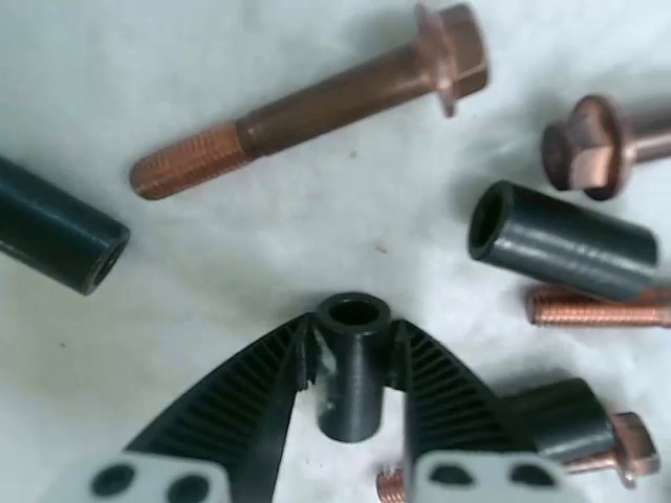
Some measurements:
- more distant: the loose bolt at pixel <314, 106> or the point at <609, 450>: the point at <609, 450>
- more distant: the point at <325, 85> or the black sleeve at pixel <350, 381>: the black sleeve at pixel <350, 381>
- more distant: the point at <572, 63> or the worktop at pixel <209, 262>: the worktop at pixel <209, 262>
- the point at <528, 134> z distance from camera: 9.3 centimetres
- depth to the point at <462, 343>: 11.8 centimetres
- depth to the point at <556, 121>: 8.6 centimetres
